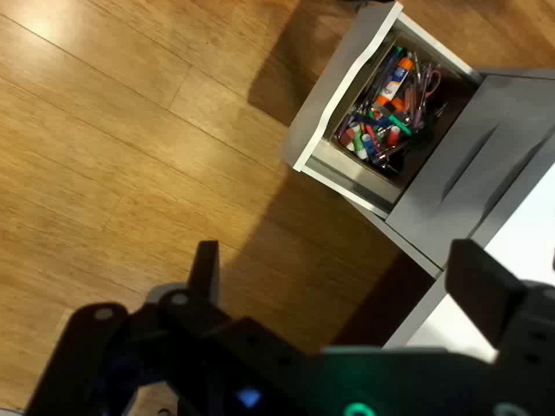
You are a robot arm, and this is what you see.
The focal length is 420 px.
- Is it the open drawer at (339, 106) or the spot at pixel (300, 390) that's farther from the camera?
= open drawer at (339, 106)
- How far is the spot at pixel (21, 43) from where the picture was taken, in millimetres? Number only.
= 1018
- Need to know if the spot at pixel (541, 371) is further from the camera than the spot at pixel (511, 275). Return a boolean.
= False
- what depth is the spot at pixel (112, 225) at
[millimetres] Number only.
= 1228
